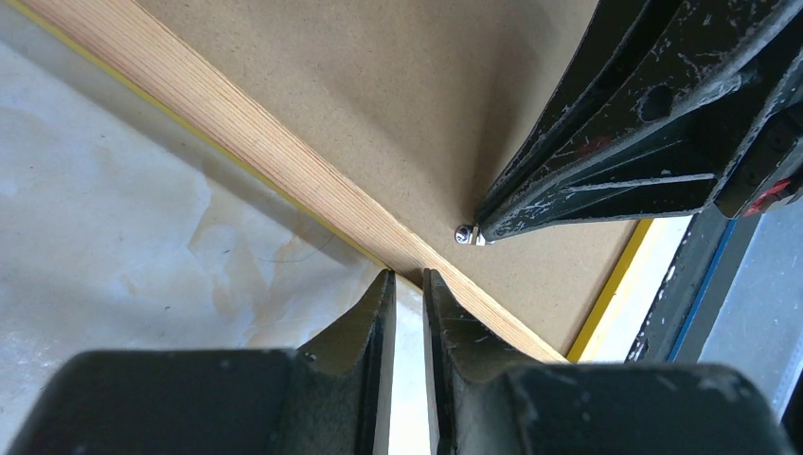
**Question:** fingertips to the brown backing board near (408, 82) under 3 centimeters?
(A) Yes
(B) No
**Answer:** B

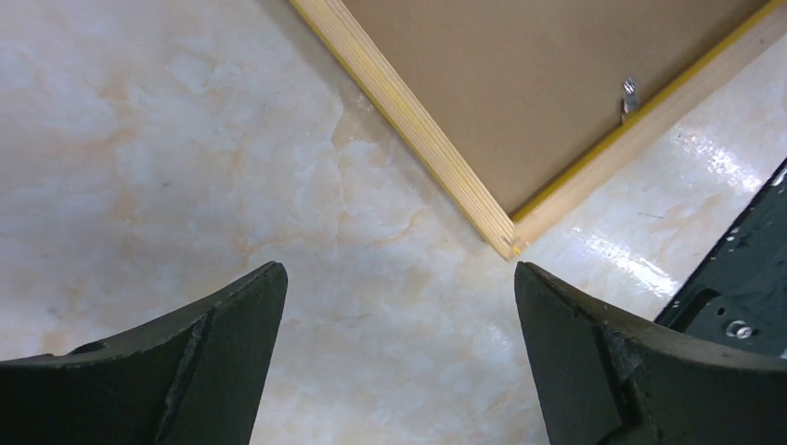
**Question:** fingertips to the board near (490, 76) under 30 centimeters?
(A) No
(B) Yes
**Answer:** B

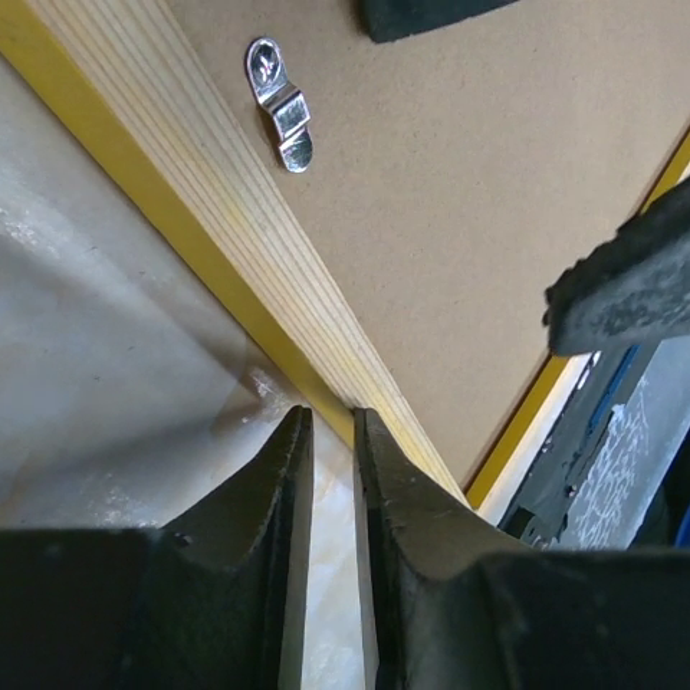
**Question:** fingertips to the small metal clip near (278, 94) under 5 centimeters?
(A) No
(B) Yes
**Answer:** A

